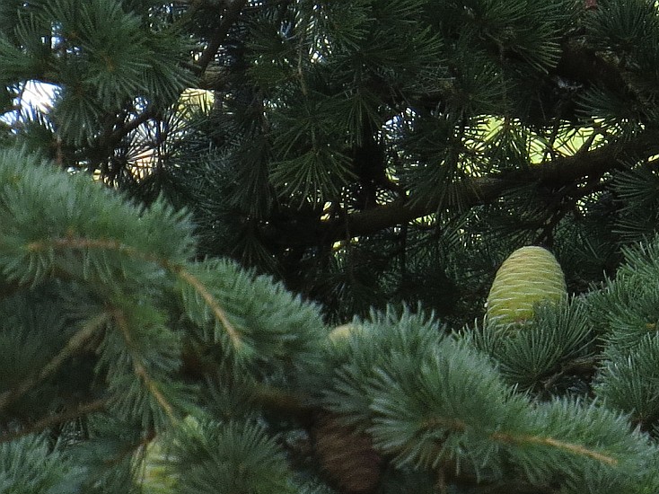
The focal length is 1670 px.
The estimated depth of the brown cone near (x=347, y=455) from the camera is 1.11 m.
The distance separating the brown cone near (x=347, y=455) and the twig near (x=556, y=445) is roughly 0.14 m.
